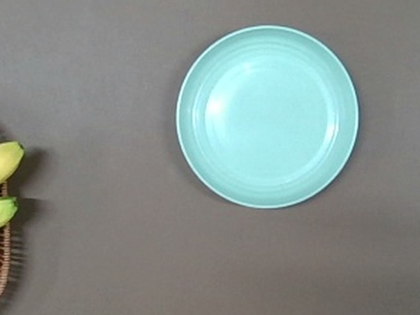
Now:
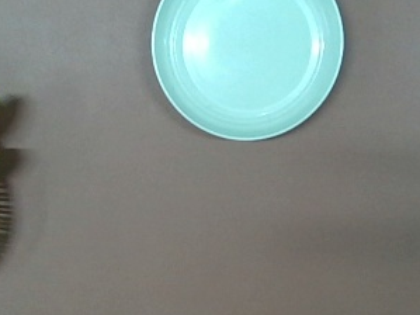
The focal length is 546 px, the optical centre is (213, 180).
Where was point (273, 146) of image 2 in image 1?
[284, 215]
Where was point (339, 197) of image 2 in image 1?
[345, 268]
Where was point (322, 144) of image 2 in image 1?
[331, 215]
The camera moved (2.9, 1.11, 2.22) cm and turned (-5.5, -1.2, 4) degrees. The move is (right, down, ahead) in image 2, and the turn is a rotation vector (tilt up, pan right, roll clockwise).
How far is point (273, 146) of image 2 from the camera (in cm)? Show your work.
Match in image 1: (284, 215)
Lens distortion: small
Without the rotation = (284, 215) rotated by (5.5, 1.2, -4) degrees = (296, 157)
Parallax in x = 296 − 273 = 23 px
Pixels from centre = 296 − 213 = 83 px
Depth = (focal length × move right − pixels from centre × move ahead) ÷ parallax = (546 × 2.9 − 83 × 2.22) ÷ 23 = (1583.4 − 184.26) ÷ 23 = 1399.14 ÷ 23 = 60.8 cm
